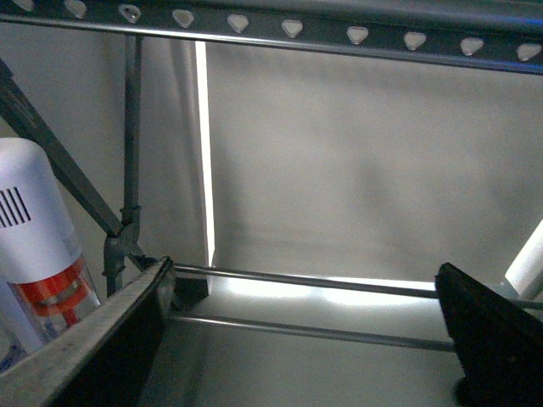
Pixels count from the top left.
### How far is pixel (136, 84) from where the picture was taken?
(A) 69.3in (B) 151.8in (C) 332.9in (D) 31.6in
D

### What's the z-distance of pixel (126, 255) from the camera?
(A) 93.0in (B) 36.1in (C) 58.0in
B

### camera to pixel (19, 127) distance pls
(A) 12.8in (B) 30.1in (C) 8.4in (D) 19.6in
D

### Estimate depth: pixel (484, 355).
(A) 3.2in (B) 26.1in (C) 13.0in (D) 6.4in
A

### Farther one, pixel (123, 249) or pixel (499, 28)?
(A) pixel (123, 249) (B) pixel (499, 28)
A

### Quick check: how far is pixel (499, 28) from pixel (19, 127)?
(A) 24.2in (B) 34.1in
A

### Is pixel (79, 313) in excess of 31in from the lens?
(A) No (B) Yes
A

